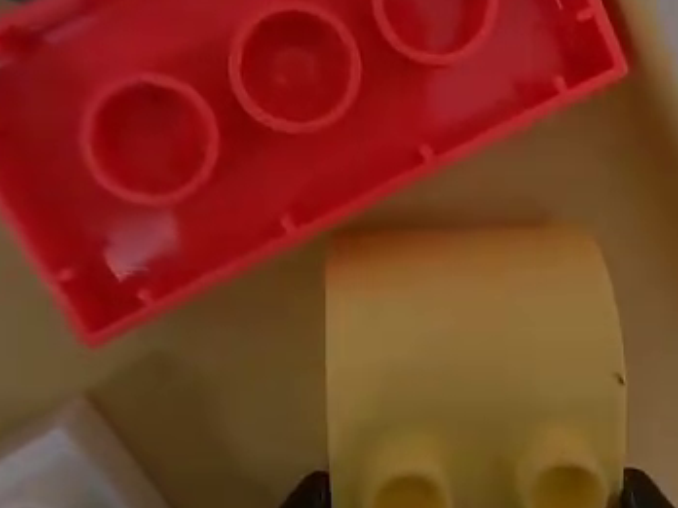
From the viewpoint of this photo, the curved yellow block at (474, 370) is 8.0 centimetres away.
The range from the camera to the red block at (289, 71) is 8.3 centimetres.
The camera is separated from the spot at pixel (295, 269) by 9.5 centimetres.
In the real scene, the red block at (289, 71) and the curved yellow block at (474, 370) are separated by 3.8 centimetres, point to point.
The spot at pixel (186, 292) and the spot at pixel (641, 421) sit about 6.4 centimetres from each other.
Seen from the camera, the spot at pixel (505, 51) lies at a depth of 8.3 centimetres.
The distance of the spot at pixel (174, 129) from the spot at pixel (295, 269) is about 2.2 centimetres.
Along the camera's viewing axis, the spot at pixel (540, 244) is 8.8 centimetres out.
